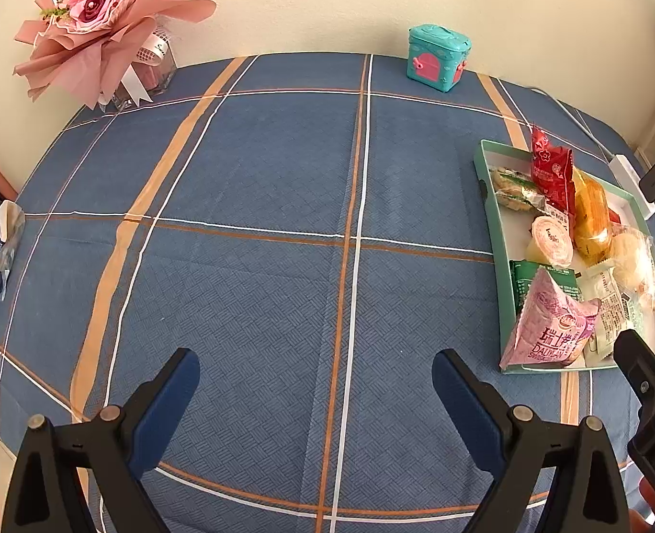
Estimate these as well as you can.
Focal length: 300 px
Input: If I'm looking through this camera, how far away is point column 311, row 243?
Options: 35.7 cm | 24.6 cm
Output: 24.6 cm
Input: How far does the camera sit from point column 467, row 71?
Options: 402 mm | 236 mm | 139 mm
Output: 402 mm
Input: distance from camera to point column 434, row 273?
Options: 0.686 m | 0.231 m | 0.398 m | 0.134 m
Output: 0.231 m
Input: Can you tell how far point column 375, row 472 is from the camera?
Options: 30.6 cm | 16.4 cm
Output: 16.4 cm
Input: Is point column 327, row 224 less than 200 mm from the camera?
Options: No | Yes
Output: No
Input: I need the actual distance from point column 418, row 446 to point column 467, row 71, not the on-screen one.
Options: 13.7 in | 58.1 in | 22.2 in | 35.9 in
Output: 22.2 in
